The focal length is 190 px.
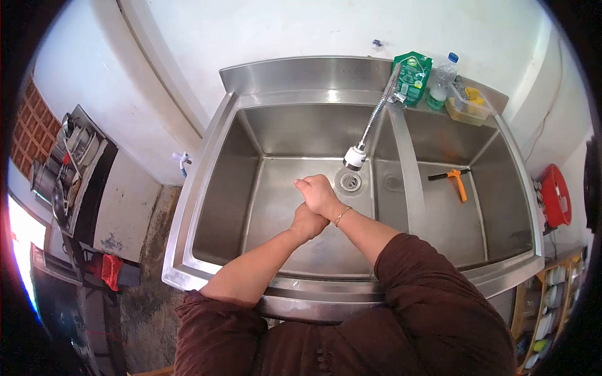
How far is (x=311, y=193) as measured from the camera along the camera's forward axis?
39.1 cm

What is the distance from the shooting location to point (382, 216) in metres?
0.644

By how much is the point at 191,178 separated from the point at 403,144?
1.925 ft

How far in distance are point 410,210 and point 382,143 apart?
345 millimetres

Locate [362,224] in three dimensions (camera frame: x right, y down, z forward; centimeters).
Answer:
(10.5, 7.4, 33.8)

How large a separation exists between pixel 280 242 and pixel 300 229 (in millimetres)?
50

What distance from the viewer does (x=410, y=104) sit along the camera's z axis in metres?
0.529

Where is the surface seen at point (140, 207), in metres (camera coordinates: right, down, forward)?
(-1.536, 0.220, 1.313)

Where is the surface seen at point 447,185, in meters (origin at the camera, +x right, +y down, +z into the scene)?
(0.633, 0.007, 0.686)

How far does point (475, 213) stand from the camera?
0.596 metres

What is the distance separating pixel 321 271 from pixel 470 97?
0.854 metres

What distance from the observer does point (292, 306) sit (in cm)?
30.8

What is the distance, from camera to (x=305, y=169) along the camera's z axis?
2.728 ft

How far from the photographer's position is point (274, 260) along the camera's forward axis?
1.069 ft

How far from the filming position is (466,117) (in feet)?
1.437

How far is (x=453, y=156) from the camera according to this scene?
761 mm
